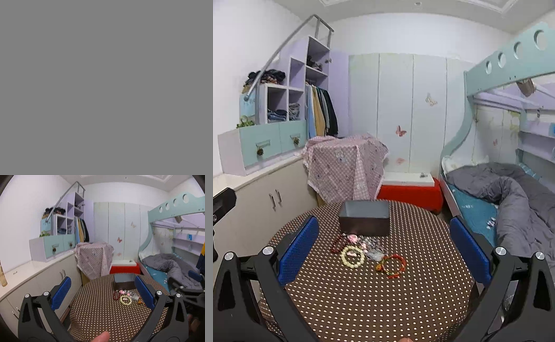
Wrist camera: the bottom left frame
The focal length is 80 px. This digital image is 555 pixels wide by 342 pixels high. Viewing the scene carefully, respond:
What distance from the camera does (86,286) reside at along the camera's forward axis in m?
0.492

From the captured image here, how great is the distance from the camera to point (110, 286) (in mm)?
483

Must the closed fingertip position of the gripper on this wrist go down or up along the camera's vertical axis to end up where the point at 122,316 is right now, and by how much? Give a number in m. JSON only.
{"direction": "down", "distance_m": 0.234}

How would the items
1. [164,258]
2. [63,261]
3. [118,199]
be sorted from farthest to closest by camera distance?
[118,199] → [164,258] → [63,261]

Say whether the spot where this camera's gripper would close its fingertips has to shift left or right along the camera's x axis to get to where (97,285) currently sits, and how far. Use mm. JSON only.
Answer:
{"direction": "left", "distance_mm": 40}

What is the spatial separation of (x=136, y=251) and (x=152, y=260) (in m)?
0.541

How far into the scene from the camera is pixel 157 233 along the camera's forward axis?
5.458 feet

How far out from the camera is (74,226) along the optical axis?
1.365 m

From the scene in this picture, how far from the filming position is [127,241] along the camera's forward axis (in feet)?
6.081

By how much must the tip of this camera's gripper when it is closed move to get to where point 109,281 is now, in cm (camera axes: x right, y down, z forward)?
(4.6, 16.0, 41.2)

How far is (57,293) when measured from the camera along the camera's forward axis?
0.071 meters

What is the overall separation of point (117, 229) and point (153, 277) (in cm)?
130.9

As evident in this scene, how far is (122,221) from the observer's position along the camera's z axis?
68.97 inches

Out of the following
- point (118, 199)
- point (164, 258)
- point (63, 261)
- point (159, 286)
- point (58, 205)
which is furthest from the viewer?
point (118, 199)

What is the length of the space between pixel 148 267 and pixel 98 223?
150.4 centimetres

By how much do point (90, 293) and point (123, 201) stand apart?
204.2 cm

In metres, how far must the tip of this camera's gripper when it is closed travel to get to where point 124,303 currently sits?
0.306

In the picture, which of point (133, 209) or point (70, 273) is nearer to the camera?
point (70, 273)

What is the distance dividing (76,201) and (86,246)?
1.223m

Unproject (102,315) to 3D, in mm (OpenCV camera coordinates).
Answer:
(-4, 265, 271)

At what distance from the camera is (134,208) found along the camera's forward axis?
1.612 meters

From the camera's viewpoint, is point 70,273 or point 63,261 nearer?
point 63,261

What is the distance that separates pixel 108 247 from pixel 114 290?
1199 millimetres

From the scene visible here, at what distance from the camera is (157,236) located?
168.1cm

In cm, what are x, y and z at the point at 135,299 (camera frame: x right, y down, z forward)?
(17.2, 23.8, 34.4)

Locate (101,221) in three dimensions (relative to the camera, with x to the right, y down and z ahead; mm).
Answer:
(-50, -801, 1813)

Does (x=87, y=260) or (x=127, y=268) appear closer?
(x=87, y=260)
